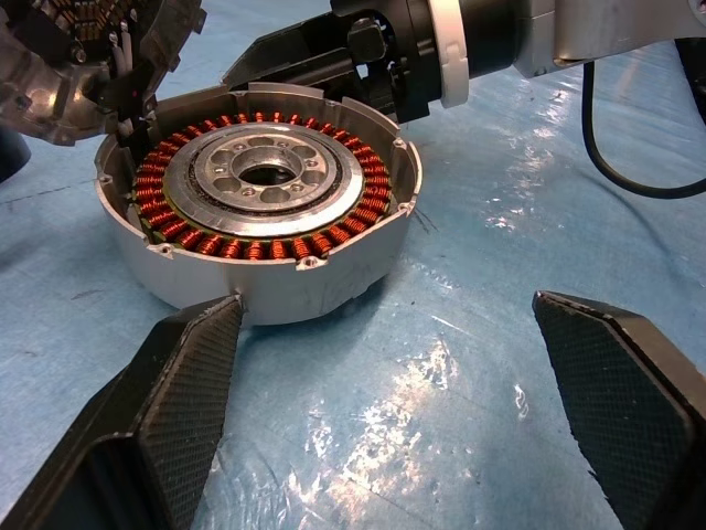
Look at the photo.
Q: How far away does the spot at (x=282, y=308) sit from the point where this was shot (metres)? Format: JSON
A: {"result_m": 0.109}
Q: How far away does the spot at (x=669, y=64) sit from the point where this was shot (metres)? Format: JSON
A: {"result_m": 0.430}
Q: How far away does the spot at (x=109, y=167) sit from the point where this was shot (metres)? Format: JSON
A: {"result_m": 0.117}
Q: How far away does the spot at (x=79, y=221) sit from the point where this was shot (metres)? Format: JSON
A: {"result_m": 0.146}
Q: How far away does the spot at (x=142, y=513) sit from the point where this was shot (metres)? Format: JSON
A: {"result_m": 0.062}
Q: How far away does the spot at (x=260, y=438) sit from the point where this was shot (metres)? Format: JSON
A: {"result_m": 0.100}
